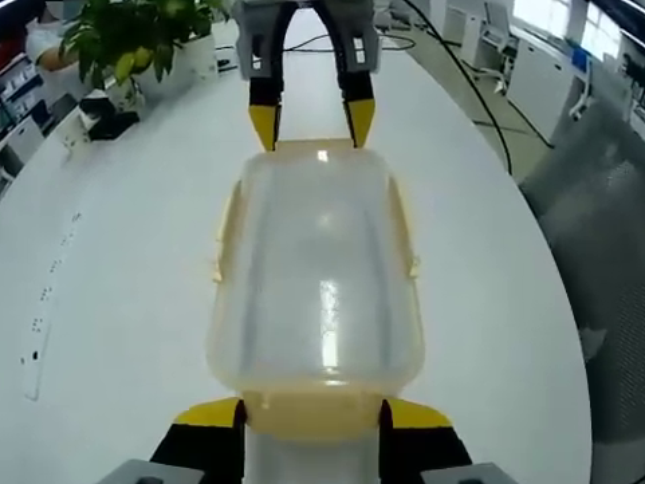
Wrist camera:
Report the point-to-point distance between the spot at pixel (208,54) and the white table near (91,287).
Approx. 499 mm
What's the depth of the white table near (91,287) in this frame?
Approx. 230 mm
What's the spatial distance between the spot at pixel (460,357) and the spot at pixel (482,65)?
Approx. 3742 mm
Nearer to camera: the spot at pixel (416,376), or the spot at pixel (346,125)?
The spot at pixel (416,376)
